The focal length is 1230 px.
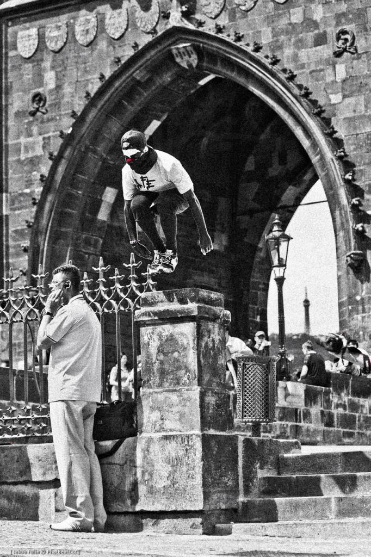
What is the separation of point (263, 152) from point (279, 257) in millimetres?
10007

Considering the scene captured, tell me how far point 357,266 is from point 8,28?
9.47 meters

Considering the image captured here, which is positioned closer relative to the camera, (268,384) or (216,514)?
(216,514)

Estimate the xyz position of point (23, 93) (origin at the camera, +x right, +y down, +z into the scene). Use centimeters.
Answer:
(-332, -378, 2514)

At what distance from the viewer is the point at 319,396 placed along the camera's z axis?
17.5 meters

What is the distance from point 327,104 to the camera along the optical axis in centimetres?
2192

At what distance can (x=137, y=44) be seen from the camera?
23562mm

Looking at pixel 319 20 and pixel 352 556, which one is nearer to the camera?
pixel 352 556

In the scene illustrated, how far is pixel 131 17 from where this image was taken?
23984 millimetres

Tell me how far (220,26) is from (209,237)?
42.0 feet

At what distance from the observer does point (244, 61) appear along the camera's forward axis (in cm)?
2238

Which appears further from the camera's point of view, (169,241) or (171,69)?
(171,69)

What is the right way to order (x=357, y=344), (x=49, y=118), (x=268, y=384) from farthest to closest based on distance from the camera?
1. (x=49, y=118)
2. (x=357, y=344)
3. (x=268, y=384)

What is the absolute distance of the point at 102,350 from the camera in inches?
389

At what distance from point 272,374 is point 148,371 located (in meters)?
1.98

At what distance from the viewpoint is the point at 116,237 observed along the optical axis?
24906 millimetres

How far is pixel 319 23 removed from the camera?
73.4 ft

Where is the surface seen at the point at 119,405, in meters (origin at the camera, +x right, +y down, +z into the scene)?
(-0.53, 1.02, 9.82)

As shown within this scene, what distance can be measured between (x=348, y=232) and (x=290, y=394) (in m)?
5.35

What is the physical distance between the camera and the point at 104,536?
29.8 ft

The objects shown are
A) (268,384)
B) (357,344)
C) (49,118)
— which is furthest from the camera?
(49,118)

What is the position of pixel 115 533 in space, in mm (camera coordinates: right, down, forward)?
(-540, 1952, 9414)

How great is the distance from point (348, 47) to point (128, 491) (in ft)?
46.1
